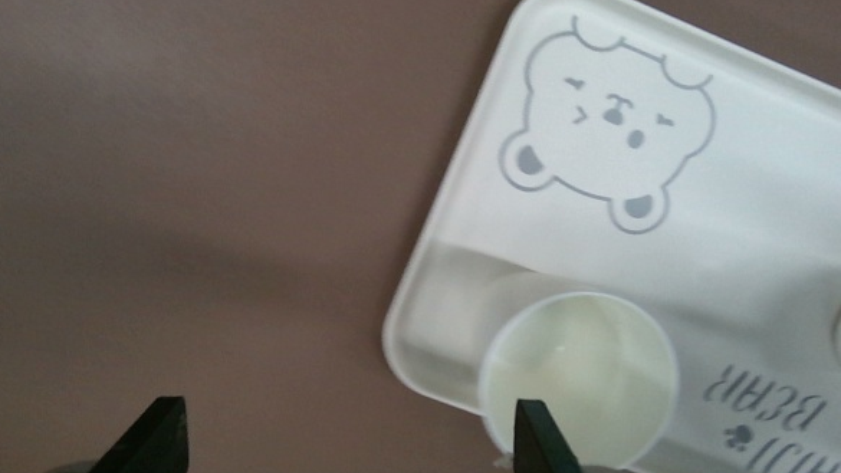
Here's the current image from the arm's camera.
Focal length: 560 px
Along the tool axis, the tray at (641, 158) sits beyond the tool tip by 13.0 centimetres.
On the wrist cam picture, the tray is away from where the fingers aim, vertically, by 8.2 centimetres up.
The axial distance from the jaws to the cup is 13.0 centimetres.
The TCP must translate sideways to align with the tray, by 14.2 centimetres right.
